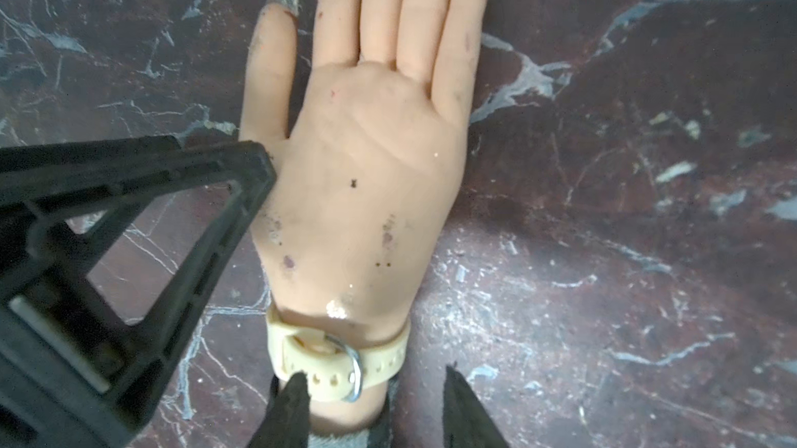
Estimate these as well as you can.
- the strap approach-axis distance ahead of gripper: 0.8 inches
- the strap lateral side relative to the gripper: left
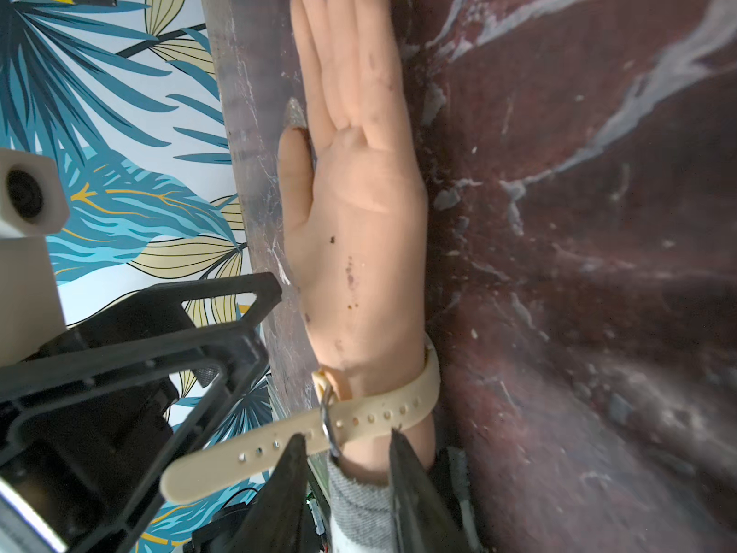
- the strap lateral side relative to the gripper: left
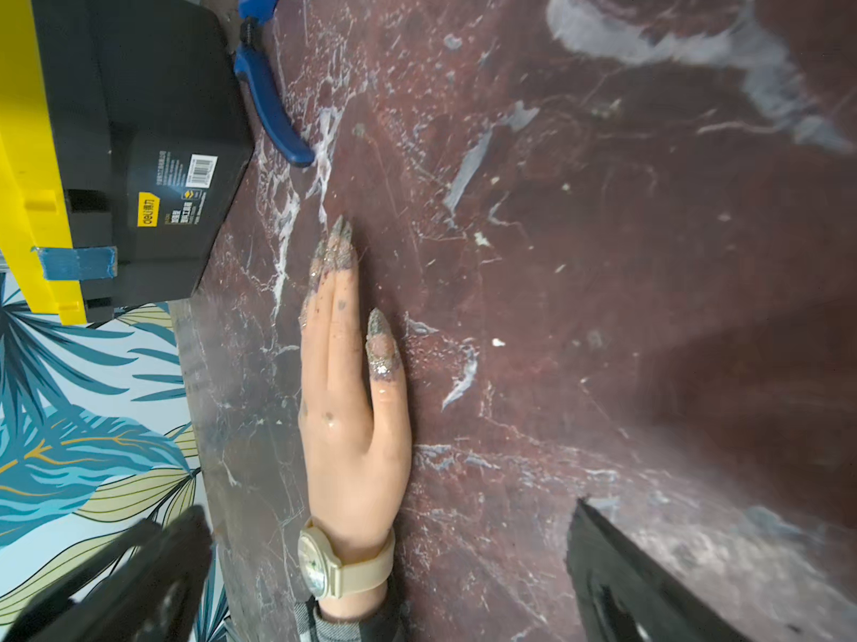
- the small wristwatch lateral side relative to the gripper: left
